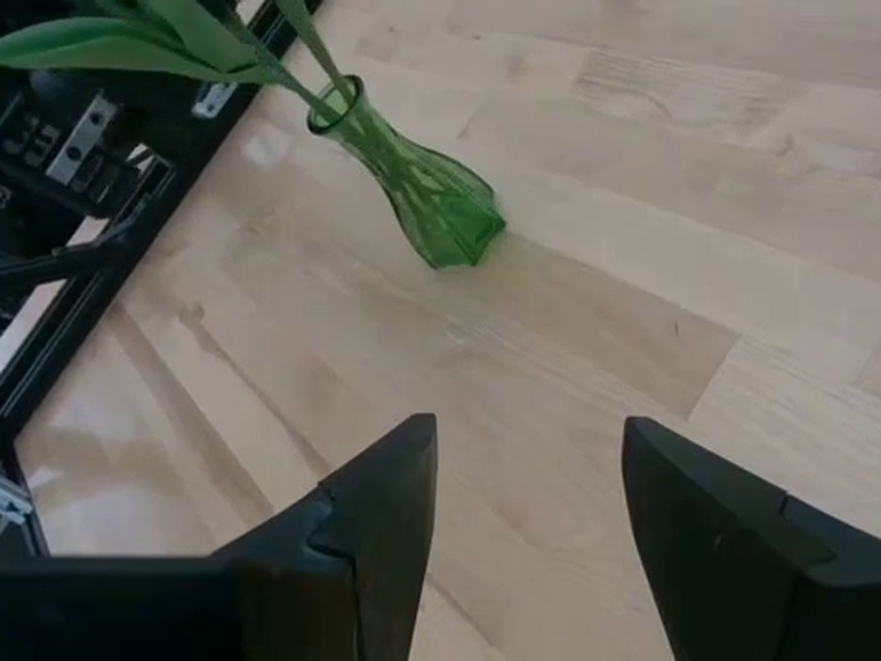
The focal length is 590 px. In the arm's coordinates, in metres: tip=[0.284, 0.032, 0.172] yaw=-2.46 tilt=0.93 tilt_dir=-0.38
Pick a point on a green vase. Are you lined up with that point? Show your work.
Green vase: at (441, 195)
Where the gripper would land if it went straight down: (735, 524)
Gap right in the picture ≈ -0.119 m
Gap up in the picture ≈ 0.182 m
Picture right, in the arm's axes = (cos(yaw), sin(yaw)) = (cos(-2.46), sin(-2.46)) = (-0.777, -0.630)
Picture up, in the arm's axes = (-sin(yaw), cos(yaw)) = (0.630, -0.777)
Move = gap right × picture right + gap up × picture up = -0.119 × (-0.777, -0.630) + 0.182 × (0.630, -0.777) = (0.207, -0.066) m
New position = tip + move = (0.284, 0.032) + (0.207, -0.066) = (0.491, -0.034) m
Length of the move = √(0.207² + (-0.066)²) = 0.217 m
Lined up (within 0.02 m)? 0.217 ≥ 0.02, so no
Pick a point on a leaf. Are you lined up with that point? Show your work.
Leaf: at (211, 44)
Where the gripper would land if it went straight down: (735, 524)
Gap right in the picture ≈ -0.147 m
Gap up in the picture ≈ 0.189 m
Picture right, in the arm's axes = (cos(yaw), sin(yaw)) = (cos(-2.46), sin(-2.46)) = (-0.777, -0.630)
Picture up, in the arm's axes = (-sin(yaw), cos(yaw)) = (0.630, -0.777)
Move = gap right × picture right + gap up × picture up = -0.147 × (-0.777, -0.630) + 0.189 × (0.630, -0.777) = (0.233, -0.054) m
New position = tip + move = (0.284, 0.032) + (0.233, -0.054) = (0.517, -0.022) m
Length of the move = √(0.233² + (-0.054)²) = 0.239 m
Lined up (within 0.02 m)? 0.239 ≥ 0.02, so no
